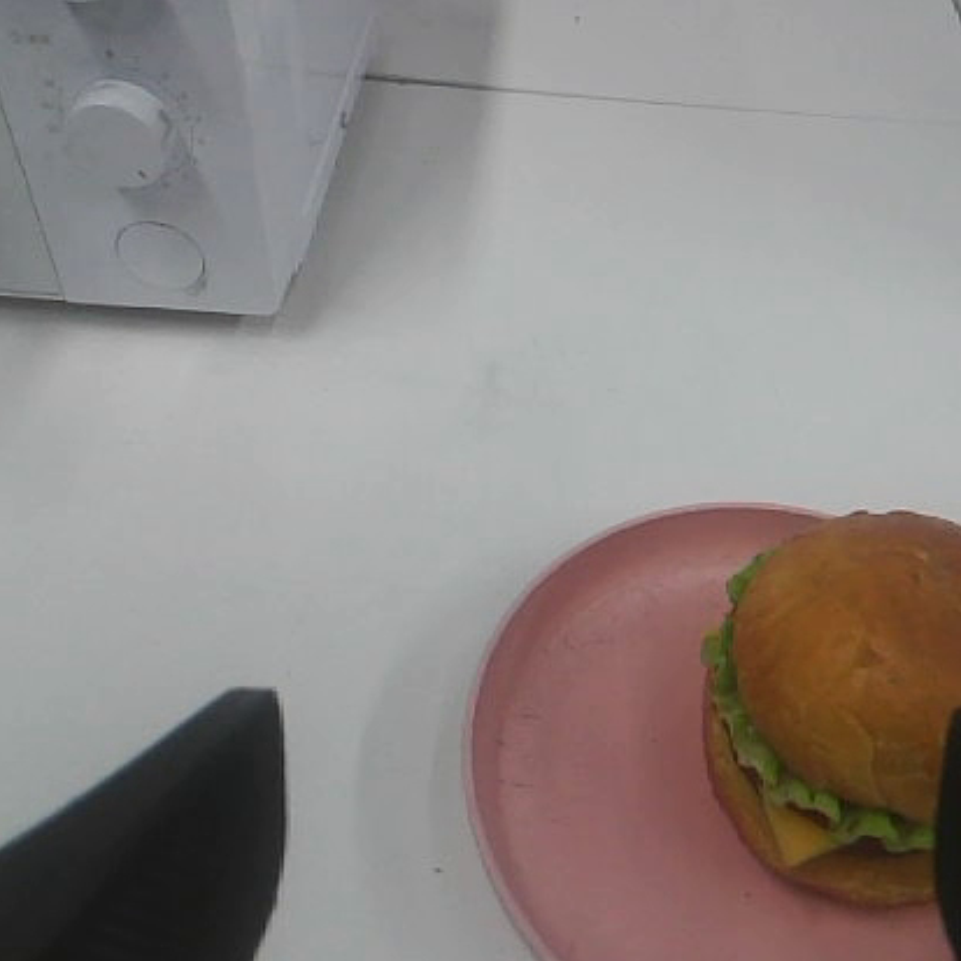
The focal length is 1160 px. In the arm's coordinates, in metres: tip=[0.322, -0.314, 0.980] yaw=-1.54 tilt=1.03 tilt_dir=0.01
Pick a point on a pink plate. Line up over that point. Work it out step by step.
Pink plate: pixel (592, 824)
Spot straight below the gripper: below the image
Gap right in the image ≈ -0.002 m
Gap up in the image ≈ 0.095 m
Image right, in the arm's axes = (cos(yaw), sin(yaw)) = (cos(-1.54), sin(-1.54)) = (0.031, -1.000)
Image up, in the arm's axes = (-sin(yaw), cos(yaw)) = (1.000, 0.031)
Move = gap right × image right + gap up × image up = -0.002 × (0.031, -1.000) + 0.095 × (1.000, 0.031) = (0.095, 0.005) m
Target = tip + move = (0.322, -0.314) + (0.095, 0.005) = (0.417, -0.309) m
Distance to move = √(0.095² + 0.005²) = 0.095 m
Lined up to begin with (within 0.02 m)? 0.095 ≥ 0.02, so no
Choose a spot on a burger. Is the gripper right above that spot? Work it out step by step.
Burger: pixel (894, 694)
Spot straight below the gripper: below the image
Gap right in the image ≈ 0.070 m
Gap up in the image ≈ 0.095 m
Image right, in the arm's axes = (cos(yaw), sin(yaw)) = (cos(-1.54), sin(-1.54)) = (0.031, -1.000)
Image up, in the arm's axes = (-sin(yaw), cos(yaw)) = (1.000, 0.031)
Move = gap right × image right + gap up × image up = 0.070 × (0.031, -1.000) + 0.095 × (1.000, 0.031) = (0.097, -0.067) m
Target = tip + move = (0.322, -0.314) + (0.097, -0.067) = (0.419, -0.381) m
Distance to move = √(0.097² + (-0.067)²) = 0.118 m
Lined up (within 0.02 m)? 0.118 ≥ 0.02, so no
